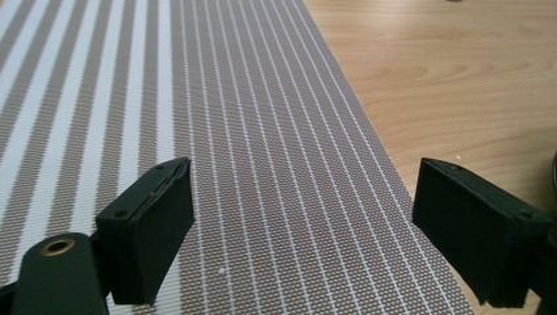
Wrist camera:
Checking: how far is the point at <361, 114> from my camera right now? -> 23.6 cm.
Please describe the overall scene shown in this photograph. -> The photograph looks down at a wooden surface partly covered by a woven mat with grey and white stripes, which are broad on the left and narrow towards the right. Two black gripper fingers extend into the view from the lower left and the right, with an open gap between them. Small parts of other dark items are visible at the top and right edges.
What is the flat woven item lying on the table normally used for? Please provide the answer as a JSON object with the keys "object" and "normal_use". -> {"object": "placemat", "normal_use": "protecting a table surface beneath dishes and cutlery during a meal"}
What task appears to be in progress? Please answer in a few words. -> Unclear; the open gripper is holding nothing.
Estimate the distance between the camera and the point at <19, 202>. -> 15.9 cm.
